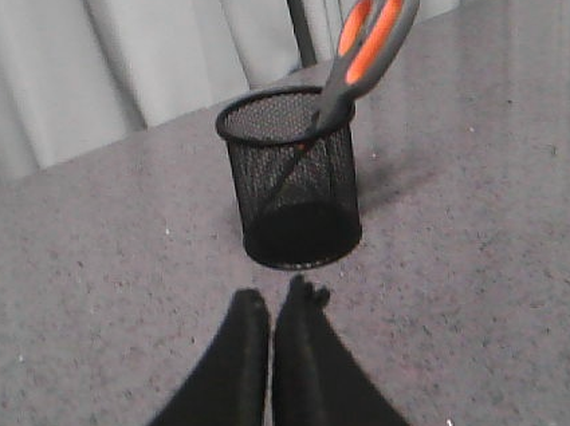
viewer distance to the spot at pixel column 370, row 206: 49 cm
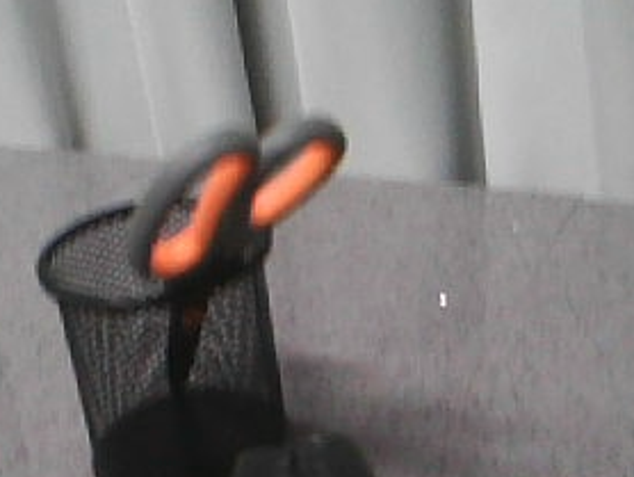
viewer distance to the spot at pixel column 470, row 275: 57 cm
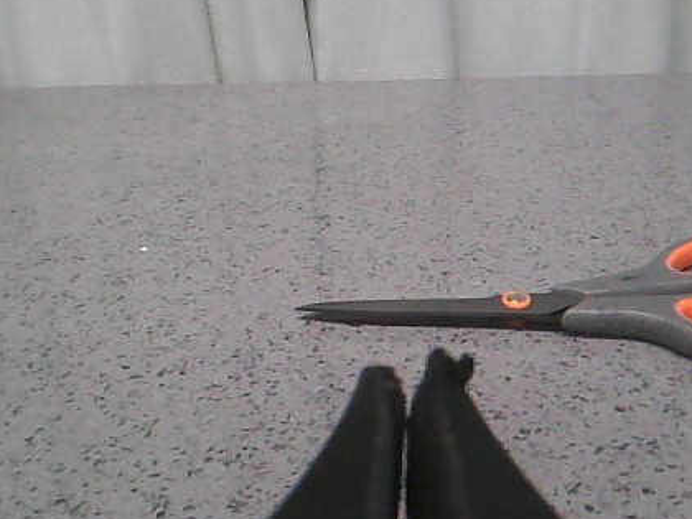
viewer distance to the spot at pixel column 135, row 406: 28 cm
